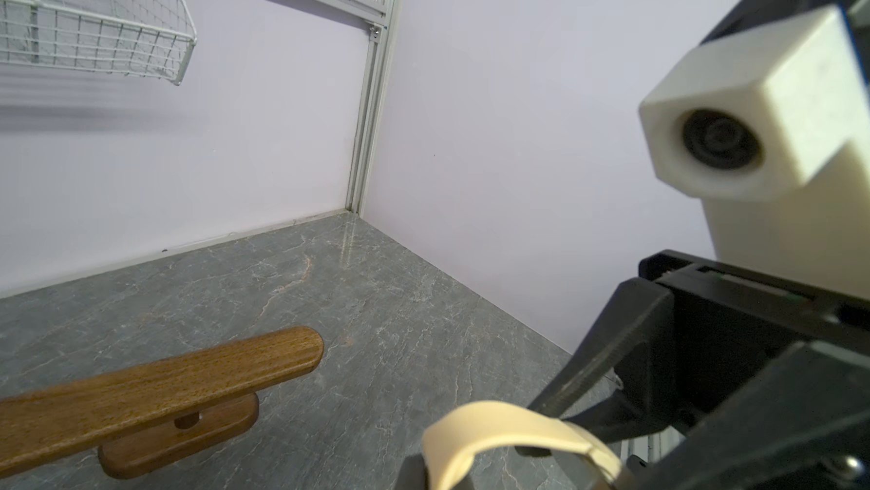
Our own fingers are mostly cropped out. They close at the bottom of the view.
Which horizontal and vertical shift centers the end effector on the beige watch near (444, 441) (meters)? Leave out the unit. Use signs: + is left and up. 0.00, 0.02
